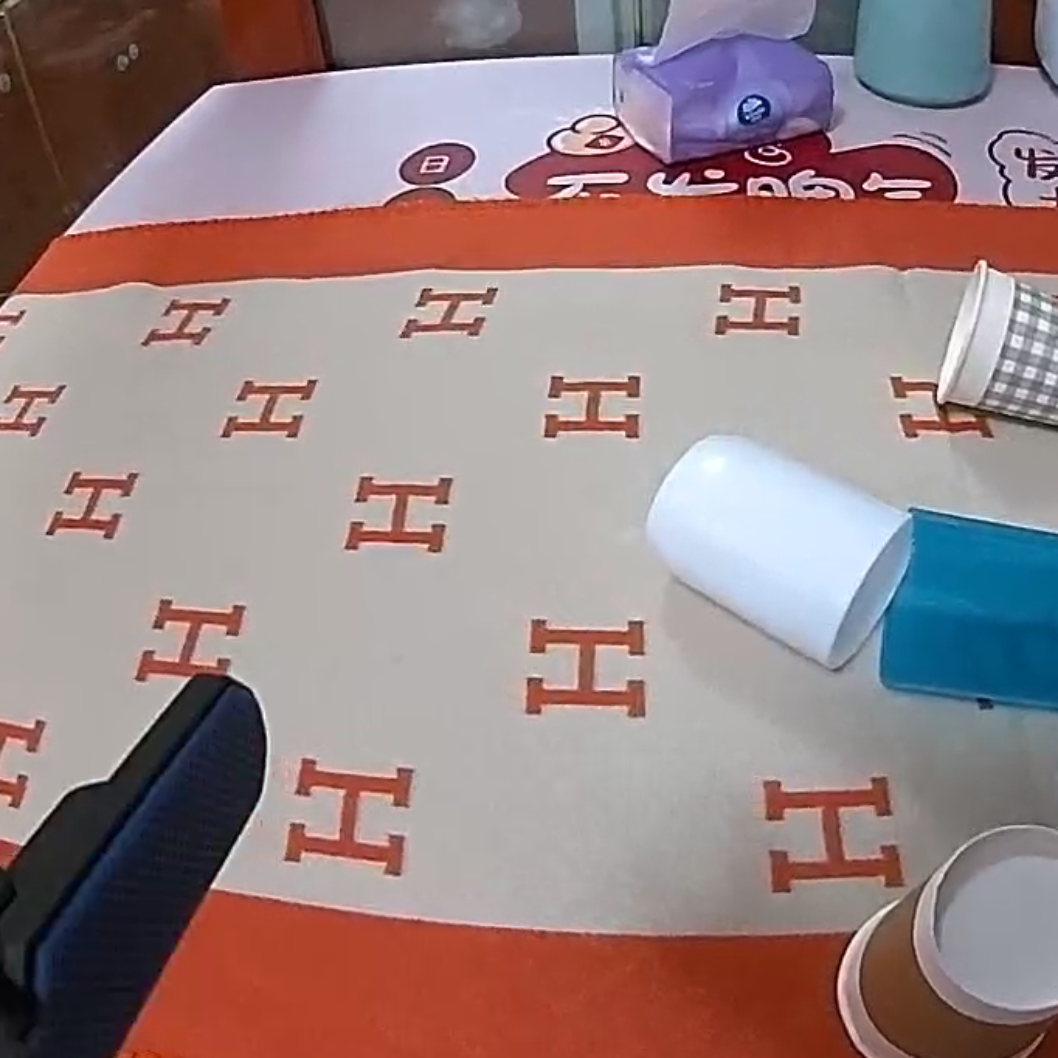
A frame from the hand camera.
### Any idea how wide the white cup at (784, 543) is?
2.4 inches.

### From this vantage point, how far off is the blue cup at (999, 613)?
12.2 inches.

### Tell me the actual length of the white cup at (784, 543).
3.8 inches.

